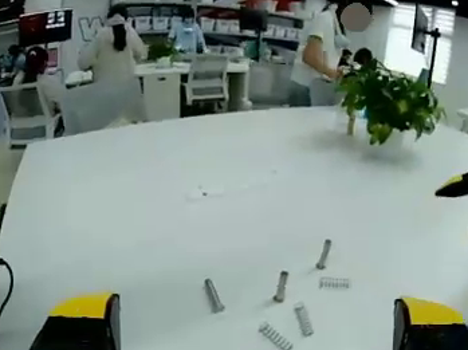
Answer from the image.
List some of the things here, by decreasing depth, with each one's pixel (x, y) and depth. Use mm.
black computer monitor: [251, 19]; 3945 mm
green potted plant: [157, 50]; 3303 mm
gray chair: [207, 81]; 3077 mm
gray chair: [90, 107]; 1091 mm
green potted plant: [389, 101]; 832 mm
metal spring: [334, 283]; 426 mm
metal spring: [301, 311]; 375 mm

